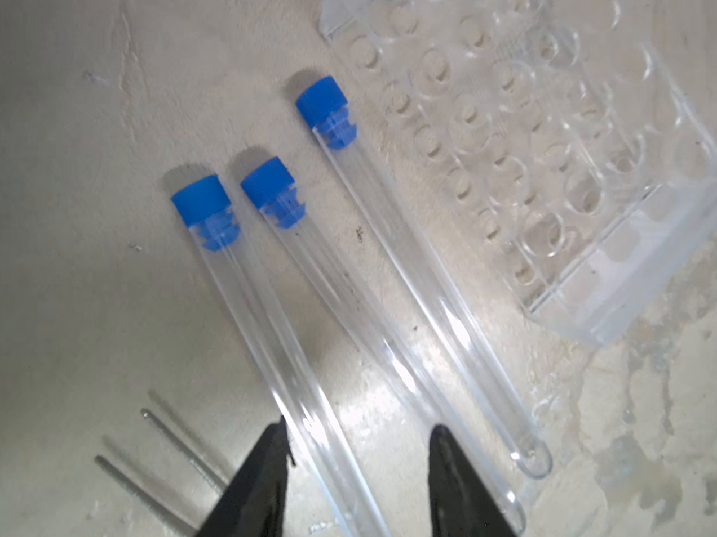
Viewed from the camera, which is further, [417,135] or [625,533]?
[625,533]

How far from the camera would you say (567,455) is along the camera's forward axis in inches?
6.53

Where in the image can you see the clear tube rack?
[525,121]

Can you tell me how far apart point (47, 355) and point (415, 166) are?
0.139 metres

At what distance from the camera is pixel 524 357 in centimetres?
15.7

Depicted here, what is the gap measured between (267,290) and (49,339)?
7.1 cm

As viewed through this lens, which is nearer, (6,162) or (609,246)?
(6,162)

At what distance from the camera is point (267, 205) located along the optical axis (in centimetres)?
12.5

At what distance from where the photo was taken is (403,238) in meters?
0.143

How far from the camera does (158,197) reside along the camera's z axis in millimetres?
127

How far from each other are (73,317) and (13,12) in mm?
93

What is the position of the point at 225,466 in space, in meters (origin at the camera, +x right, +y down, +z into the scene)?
(-0.047, 0.065, 0.142)

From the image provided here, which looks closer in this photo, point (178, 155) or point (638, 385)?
point (178, 155)

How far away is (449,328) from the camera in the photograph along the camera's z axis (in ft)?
0.493

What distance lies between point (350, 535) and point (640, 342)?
14.1cm

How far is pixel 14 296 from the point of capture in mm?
124

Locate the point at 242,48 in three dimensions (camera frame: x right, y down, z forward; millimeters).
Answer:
(-40, -72, 126)

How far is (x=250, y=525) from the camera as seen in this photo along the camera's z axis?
70 millimetres
